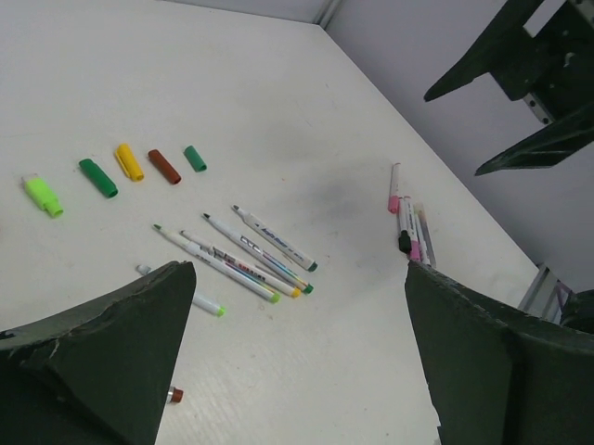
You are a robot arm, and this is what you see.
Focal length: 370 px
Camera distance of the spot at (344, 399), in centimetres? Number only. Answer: 33.1
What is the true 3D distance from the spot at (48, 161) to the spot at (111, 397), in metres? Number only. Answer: 0.312
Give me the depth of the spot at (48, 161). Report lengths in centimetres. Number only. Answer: 32.3
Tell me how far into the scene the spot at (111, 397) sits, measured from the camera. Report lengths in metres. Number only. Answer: 0.087
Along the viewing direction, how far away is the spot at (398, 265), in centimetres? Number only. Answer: 47.8
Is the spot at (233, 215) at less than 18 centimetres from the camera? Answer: No.
